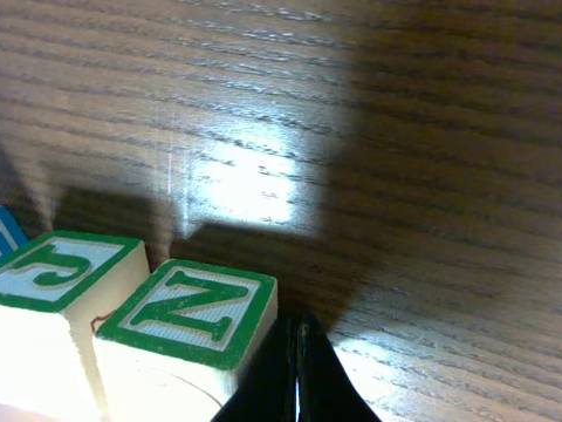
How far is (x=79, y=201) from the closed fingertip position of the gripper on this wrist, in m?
0.065

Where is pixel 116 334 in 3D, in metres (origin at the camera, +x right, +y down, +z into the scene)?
(-0.031, 0.023, 0.072)

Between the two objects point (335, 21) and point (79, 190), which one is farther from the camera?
point (79, 190)

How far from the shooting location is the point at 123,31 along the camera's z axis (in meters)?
0.075

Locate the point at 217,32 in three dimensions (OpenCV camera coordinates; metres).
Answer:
(-0.012, -0.033, 0.071)

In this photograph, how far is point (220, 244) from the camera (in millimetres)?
90

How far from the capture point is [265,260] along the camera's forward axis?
0.089 meters

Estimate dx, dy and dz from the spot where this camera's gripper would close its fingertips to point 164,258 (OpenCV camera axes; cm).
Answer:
(-3.2, -2.3, 0.1)

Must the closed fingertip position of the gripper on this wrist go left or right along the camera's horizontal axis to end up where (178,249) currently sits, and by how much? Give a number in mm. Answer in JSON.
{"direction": "left", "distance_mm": 28}

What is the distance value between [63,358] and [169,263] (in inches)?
1.12

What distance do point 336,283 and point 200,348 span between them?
0.033 metres

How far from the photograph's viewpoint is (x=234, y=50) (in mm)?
71

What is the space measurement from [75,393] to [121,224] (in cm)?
3.8

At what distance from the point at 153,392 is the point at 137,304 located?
1.8 centimetres

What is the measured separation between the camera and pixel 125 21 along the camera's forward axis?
2.93 inches

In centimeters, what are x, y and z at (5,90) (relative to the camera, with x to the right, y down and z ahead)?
(-6.3, -2.8, 8.8)

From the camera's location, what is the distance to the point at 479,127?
6.6 centimetres

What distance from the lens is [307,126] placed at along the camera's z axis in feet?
0.241

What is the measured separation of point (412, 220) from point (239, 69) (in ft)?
0.148

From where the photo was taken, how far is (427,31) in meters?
0.062

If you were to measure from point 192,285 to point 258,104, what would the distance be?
0.042 m

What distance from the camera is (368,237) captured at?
0.080m
